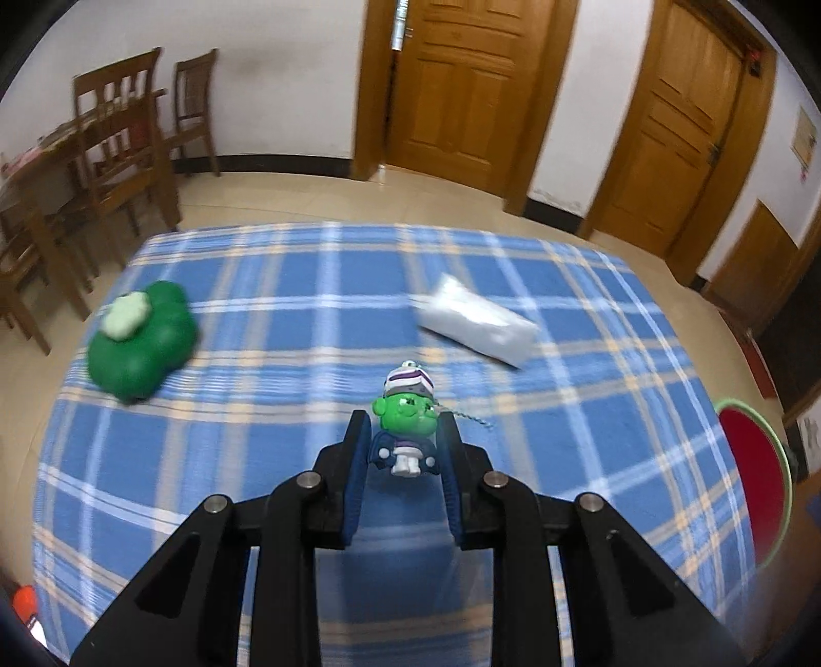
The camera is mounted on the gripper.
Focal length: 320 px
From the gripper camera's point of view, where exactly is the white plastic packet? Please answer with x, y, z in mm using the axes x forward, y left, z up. [186, -30, 15]
